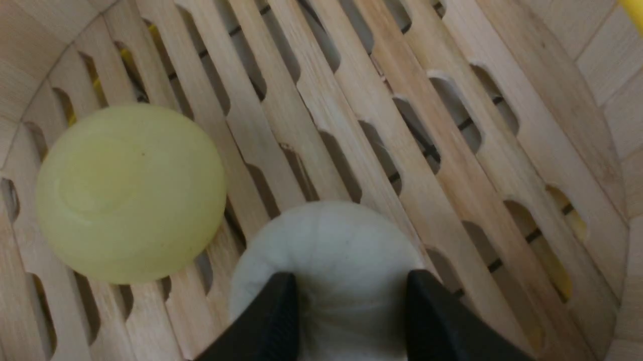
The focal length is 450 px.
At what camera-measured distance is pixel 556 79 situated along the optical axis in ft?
0.503

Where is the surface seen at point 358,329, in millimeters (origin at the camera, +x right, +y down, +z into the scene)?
(7, 34, 111)

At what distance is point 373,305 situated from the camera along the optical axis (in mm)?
112

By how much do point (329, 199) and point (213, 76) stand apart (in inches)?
2.78

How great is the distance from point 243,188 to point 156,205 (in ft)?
0.128

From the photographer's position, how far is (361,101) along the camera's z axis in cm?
17.0

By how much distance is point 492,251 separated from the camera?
0.151 metres

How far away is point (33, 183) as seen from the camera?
16.9 cm

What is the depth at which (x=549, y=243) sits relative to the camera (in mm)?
146

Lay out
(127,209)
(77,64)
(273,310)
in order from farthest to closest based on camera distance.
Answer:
(77,64) → (127,209) → (273,310)

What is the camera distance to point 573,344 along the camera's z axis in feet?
0.450

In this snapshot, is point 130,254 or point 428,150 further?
point 428,150

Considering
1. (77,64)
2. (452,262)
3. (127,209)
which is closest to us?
(127,209)

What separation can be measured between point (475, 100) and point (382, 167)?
0.136 ft

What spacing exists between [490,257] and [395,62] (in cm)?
7.9

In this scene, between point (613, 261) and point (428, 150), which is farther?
point (428, 150)

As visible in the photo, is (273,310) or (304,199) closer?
(273,310)

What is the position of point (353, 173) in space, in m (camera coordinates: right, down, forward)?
(0.008, -0.006, 0.164)

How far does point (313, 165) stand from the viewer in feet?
0.544

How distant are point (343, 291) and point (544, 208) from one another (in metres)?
0.079

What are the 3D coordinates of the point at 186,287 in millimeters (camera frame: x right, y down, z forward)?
(-50, 34, 158)

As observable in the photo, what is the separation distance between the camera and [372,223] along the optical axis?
12.0cm
